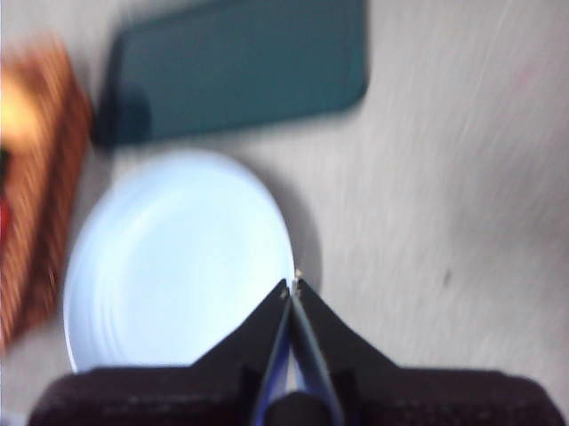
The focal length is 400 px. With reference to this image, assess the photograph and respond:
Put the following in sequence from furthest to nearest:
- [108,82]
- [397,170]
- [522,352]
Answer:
1. [108,82]
2. [397,170]
3. [522,352]

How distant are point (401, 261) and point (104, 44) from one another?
394mm

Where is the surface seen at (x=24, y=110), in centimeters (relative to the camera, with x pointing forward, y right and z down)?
(34.2, -22.7, -8.6)

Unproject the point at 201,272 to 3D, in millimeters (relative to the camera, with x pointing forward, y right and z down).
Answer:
(294, -66, 45)

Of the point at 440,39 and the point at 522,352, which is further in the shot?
the point at 440,39

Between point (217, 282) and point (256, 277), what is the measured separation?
0.032 m

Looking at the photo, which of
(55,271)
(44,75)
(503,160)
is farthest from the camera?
(44,75)

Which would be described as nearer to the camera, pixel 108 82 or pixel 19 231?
pixel 19 231

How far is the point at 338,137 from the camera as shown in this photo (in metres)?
0.293

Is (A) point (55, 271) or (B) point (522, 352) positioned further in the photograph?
(A) point (55, 271)

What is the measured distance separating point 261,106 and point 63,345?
0.872 feet

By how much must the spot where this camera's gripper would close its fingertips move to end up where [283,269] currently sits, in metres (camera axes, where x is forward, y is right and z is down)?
(0.142, -0.007, 0.009)

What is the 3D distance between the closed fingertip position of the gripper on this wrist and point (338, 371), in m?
0.051

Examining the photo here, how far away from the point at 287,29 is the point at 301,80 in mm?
52

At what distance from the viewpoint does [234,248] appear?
0.941 ft

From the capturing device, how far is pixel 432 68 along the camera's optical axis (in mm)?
276

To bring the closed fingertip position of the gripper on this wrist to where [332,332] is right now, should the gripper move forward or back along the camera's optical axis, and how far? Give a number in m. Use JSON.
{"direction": "back", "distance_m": 0.030}

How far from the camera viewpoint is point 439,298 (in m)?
0.236

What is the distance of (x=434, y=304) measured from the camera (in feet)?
0.775

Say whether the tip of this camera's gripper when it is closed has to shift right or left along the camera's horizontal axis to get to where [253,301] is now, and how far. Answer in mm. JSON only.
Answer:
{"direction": "left", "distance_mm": 26}

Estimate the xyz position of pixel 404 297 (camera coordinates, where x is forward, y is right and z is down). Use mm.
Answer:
(244, 68, 52)

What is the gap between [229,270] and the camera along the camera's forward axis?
0.285 m

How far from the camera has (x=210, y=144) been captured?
13.35 inches

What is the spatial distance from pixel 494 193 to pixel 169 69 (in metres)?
0.299

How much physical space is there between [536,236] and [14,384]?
1.434ft

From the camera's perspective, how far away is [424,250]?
0.247 metres

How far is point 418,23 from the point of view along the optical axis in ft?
0.953
